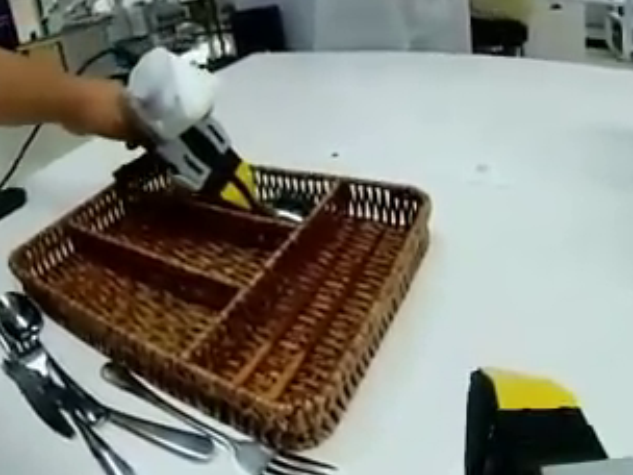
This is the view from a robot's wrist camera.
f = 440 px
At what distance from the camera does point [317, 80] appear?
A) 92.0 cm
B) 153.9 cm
A)
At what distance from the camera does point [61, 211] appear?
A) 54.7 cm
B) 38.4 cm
A)
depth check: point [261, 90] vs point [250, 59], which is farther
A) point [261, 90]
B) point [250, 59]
B)
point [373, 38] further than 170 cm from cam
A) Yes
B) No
B)
